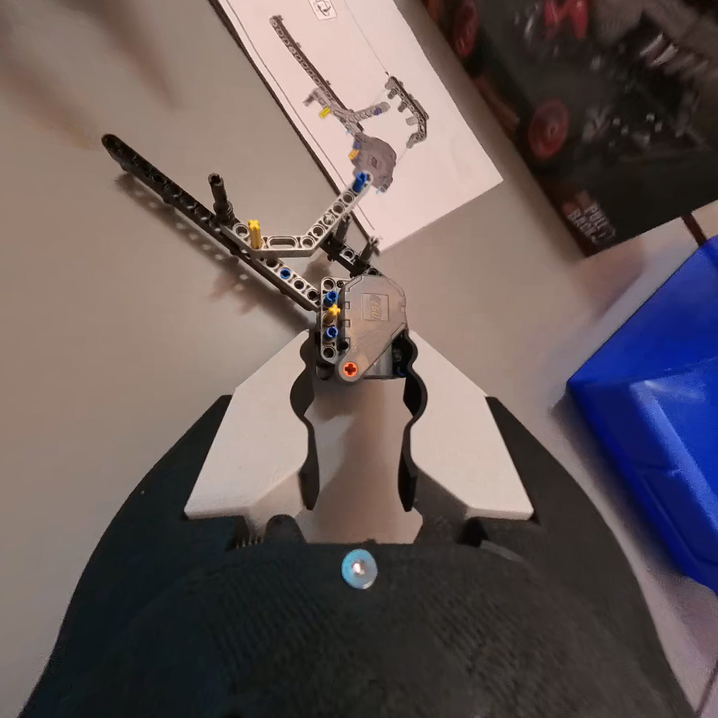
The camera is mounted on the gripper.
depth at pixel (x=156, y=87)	16.4 cm.
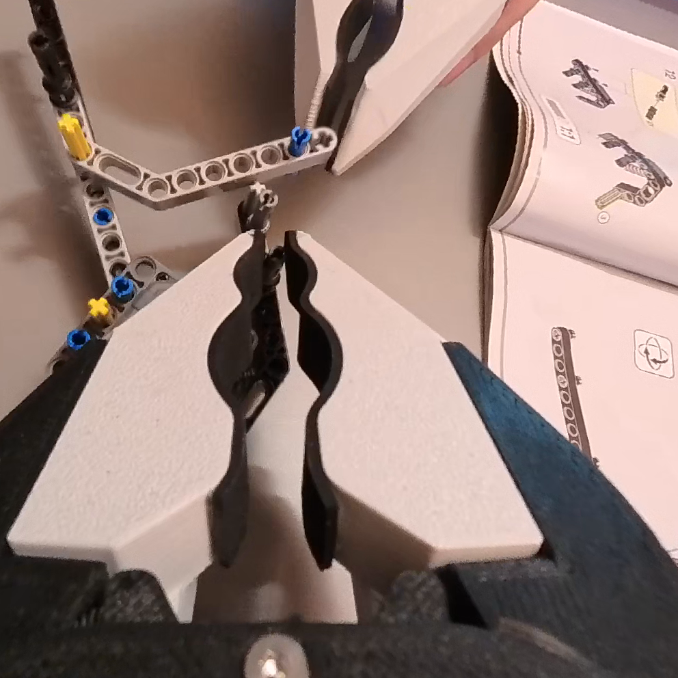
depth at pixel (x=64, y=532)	6.4 cm.
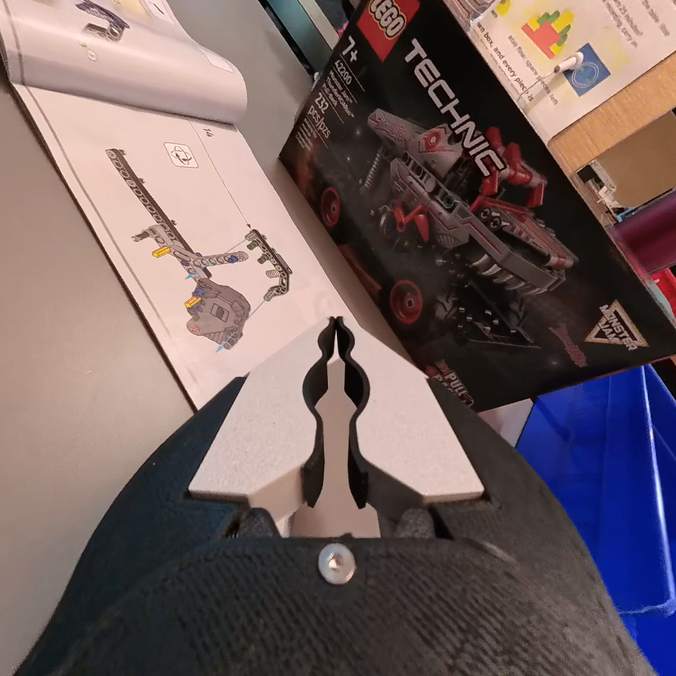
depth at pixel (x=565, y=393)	32.3 cm.
